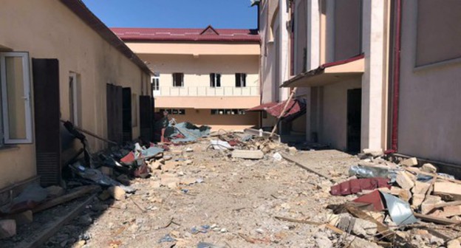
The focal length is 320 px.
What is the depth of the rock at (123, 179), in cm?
752.1
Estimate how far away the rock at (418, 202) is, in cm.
527.1
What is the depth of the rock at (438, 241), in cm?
405.9
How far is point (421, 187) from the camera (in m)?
5.637
